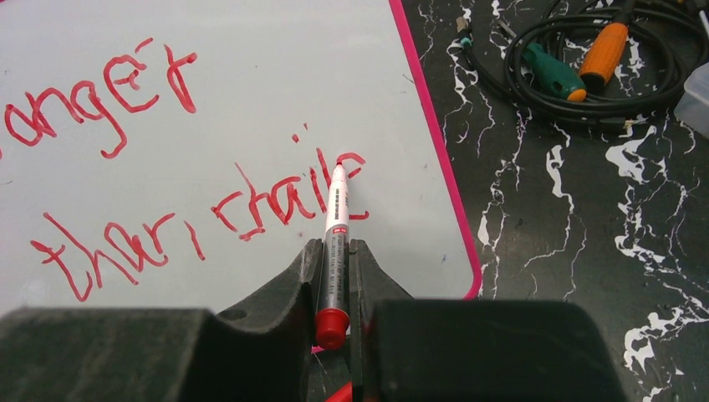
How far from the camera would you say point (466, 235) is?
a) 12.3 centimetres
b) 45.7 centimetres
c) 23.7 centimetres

c) 23.7 centimetres

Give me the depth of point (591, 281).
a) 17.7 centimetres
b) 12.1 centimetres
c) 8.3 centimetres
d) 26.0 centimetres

d) 26.0 centimetres

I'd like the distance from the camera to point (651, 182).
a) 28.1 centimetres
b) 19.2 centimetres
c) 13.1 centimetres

a) 28.1 centimetres

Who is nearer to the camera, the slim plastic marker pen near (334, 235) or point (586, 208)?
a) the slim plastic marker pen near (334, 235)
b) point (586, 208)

a) the slim plastic marker pen near (334, 235)

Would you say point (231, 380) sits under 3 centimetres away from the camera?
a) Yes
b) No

b) No

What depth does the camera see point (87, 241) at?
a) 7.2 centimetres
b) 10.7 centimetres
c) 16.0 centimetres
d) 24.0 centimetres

d) 24.0 centimetres

